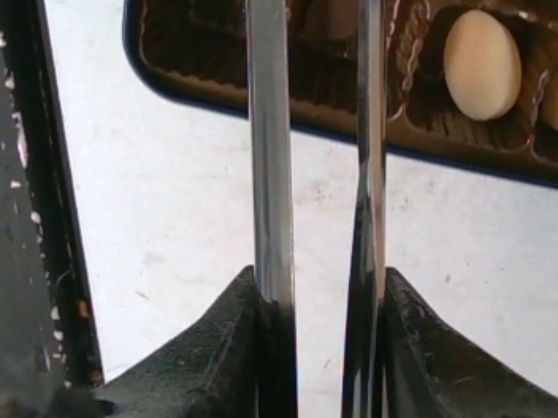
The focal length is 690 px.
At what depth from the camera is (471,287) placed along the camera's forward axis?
30.5cm

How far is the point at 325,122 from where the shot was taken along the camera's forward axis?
21.9 centimetres

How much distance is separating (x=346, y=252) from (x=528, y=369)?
4.28 inches

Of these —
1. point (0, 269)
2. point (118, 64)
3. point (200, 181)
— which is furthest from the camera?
point (0, 269)

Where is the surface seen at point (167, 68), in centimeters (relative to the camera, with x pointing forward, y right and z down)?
(21.7, -3.5, -4.4)

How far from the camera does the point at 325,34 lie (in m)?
0.221

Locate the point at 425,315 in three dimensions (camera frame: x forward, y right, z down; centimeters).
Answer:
(10.9, 2.4, 1.7)

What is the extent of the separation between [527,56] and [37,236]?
22.5 centimetres

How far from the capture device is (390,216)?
0.959 feet

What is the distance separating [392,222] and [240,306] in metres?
0.187

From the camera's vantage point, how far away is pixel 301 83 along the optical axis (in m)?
0.223

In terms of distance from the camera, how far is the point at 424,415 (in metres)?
0.074

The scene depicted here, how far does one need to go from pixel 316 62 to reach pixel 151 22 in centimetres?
5.5

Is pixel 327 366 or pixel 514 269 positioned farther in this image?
pixel 327 366

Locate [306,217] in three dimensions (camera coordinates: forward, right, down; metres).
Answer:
(0.298, 0.013, 0.004)

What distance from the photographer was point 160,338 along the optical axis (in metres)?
0.342

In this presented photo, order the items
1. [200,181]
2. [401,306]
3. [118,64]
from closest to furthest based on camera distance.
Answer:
[401,306] → [118,64] → [200,181]

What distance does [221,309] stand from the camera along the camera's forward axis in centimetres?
11.6

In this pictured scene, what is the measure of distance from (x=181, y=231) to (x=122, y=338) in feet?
0.238

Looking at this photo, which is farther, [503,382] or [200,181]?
[200,181]

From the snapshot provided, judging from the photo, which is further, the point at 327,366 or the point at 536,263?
the point at 327,366

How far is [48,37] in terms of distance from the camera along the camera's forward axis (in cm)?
27.4

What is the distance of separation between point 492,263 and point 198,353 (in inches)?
8.93
